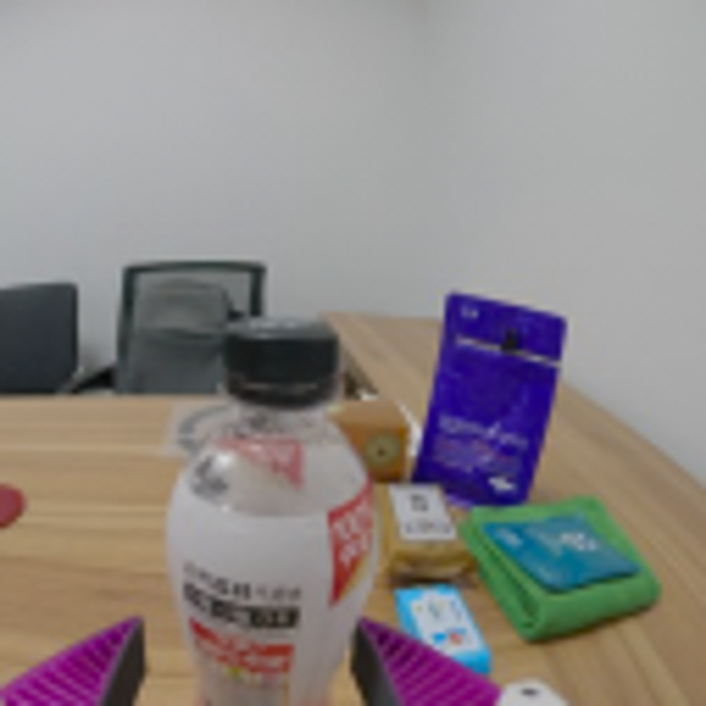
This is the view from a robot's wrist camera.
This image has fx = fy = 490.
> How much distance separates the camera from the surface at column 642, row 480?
21.3 in
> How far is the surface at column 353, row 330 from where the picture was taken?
49.7 in
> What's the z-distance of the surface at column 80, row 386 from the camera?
44.6 in
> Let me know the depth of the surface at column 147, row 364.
46.5 in
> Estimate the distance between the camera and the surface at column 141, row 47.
56.5 in
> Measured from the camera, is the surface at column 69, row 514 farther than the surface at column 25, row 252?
no
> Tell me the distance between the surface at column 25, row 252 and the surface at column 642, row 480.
76.2 in
